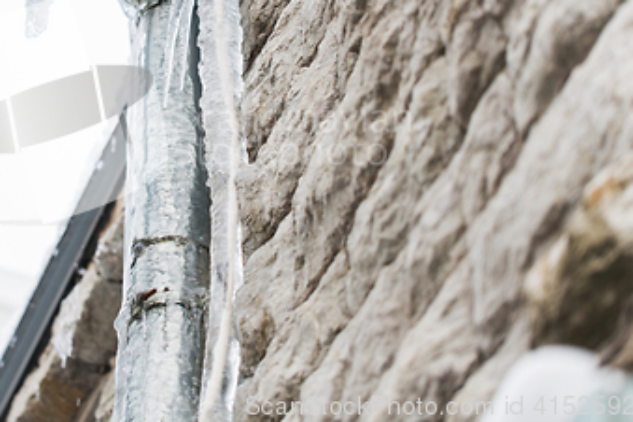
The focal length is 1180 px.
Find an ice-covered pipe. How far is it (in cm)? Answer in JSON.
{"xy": [163, 239], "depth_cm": 148.0}
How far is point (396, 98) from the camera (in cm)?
115.1
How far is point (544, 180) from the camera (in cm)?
96.3
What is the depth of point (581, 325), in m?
0.907
